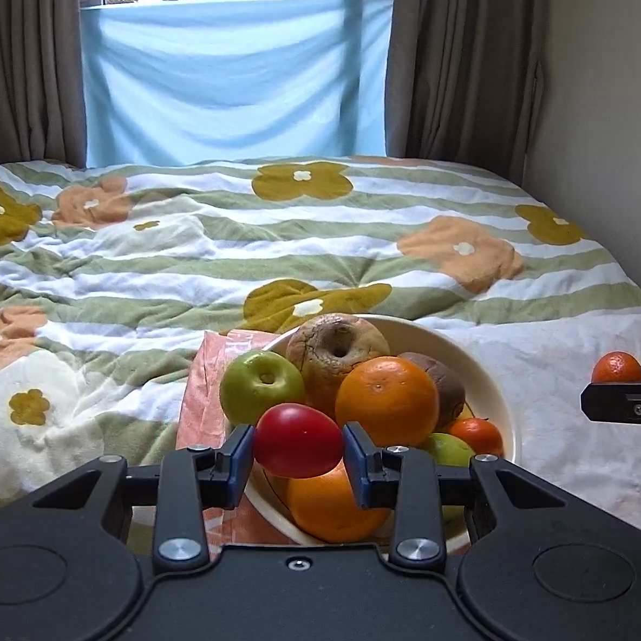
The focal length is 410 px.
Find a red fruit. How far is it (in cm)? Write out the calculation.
Location: (296, 443)
Opposite edges: (298, 404), (298, 478)
Apparent size = 478 - 404 = 74 px
True size ≈ 2.7 cm
Depth = focal length * true size / apparent size = 410 * 2.7 / 74 = 15.0 cm
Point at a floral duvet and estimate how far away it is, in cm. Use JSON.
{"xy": [47, 301], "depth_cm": 70.9}
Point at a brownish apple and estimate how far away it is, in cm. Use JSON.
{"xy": [329, 345], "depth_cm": 26.3}
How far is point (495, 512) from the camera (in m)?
0.071
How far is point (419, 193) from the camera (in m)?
1.004
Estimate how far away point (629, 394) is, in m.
0.126
